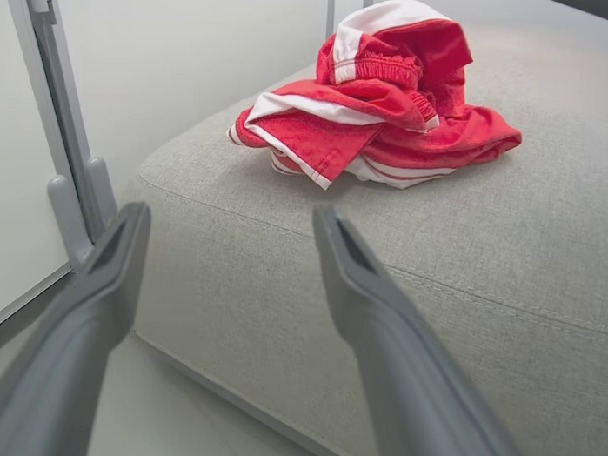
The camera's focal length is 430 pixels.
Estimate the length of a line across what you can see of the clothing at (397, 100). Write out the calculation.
Real size ≈ 20.6 cm
Edge pixels: (274, 169), (472, 59)
Size in the image = √((472 − 274)² + (169 − 59)²) = 227 px
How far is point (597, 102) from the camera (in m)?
0.530
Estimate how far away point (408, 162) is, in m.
0.356
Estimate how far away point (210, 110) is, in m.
1.032
